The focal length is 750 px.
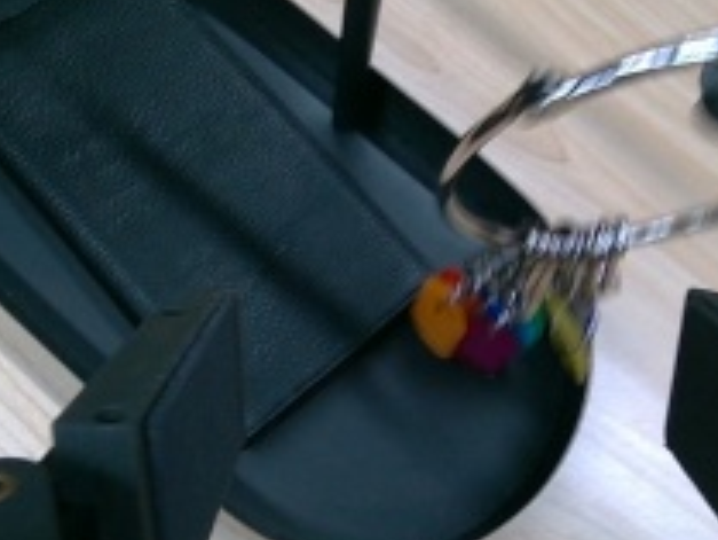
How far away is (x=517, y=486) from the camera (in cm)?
26.8

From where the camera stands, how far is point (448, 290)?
0.262 metres

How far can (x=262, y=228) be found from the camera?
27.6cm

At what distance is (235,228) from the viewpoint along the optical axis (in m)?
0.276

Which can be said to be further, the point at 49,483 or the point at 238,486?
the point at 238,486

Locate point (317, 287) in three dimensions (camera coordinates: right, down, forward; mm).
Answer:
(-14, 6, 269)

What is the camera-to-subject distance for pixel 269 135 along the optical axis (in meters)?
0.290

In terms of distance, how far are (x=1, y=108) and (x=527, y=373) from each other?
0.218 metres

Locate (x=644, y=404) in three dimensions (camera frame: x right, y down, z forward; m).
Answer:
(0.112, 0.053, 0.285)

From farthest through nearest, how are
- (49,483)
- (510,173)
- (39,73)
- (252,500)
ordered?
(510,173) > (39,73) > (252,500) > (49,483)

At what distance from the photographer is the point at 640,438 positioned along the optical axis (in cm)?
28.1

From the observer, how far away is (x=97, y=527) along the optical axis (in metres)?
0.071

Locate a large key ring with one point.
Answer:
(675, 125)

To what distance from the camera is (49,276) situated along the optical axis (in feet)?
0.931

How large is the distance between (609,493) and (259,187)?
0.175 meters

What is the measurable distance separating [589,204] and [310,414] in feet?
0.480

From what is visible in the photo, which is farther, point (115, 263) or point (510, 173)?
point (510, 173)

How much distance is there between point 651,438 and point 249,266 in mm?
166
